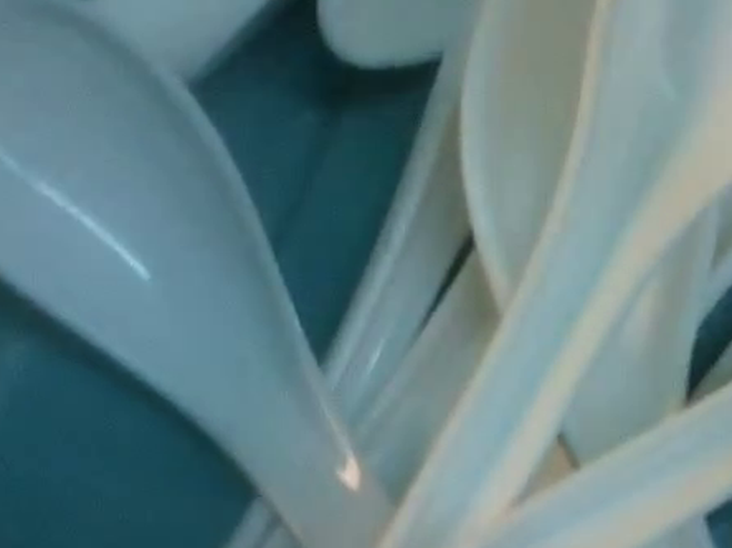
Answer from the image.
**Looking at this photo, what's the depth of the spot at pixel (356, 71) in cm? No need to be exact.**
21cm

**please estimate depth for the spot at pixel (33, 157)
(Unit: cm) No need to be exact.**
19cm

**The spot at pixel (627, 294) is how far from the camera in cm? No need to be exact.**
17cm

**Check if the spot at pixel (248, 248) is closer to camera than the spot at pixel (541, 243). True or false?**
false

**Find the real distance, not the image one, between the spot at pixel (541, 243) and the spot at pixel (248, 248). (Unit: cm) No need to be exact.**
5cm

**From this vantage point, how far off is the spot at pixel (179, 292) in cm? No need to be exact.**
21cm

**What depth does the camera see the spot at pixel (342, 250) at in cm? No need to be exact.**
22cm

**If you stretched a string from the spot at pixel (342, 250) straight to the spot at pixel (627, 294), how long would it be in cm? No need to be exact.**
6cm

